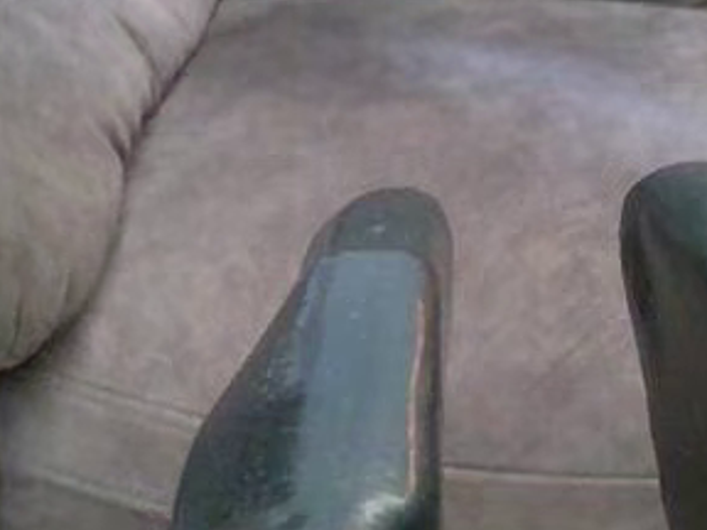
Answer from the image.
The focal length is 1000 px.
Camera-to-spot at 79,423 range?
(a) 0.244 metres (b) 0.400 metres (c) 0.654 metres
b
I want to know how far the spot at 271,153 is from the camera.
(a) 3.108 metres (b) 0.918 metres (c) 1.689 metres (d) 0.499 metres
d
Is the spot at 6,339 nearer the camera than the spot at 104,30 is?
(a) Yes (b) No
a
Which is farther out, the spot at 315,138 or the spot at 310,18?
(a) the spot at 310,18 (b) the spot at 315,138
a
